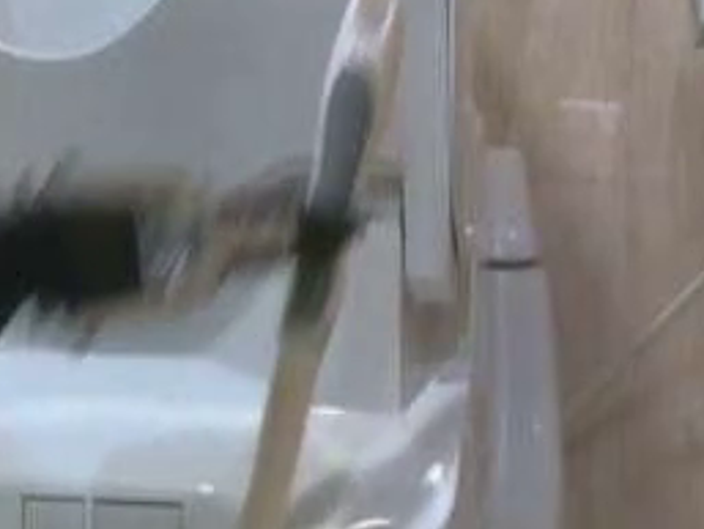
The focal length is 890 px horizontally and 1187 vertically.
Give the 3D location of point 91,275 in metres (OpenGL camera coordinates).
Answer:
(-0.081, -0.004, -0.309)

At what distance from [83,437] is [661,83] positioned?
0.508 m

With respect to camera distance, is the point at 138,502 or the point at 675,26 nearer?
the point at 138,502

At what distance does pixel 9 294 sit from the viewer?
305 millimetres

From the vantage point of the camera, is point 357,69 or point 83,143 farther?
point 83,143

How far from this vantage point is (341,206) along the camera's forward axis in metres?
0.356

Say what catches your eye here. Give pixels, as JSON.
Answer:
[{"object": "toilet brush", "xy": [291, 434]}]

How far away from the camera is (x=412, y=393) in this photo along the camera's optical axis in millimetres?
444

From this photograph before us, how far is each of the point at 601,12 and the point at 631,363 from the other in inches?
8.91

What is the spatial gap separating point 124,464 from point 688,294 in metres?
0.486

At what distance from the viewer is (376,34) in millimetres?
366

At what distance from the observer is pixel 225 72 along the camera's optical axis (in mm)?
440

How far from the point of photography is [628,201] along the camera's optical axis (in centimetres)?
74.4

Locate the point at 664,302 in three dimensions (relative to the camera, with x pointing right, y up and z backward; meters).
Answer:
(0.268, -0.023, -0.737)

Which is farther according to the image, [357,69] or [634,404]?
[634,404]

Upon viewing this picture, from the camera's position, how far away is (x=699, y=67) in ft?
2.384

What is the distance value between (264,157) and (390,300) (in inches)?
3.02

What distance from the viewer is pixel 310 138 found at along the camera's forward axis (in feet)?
1.431
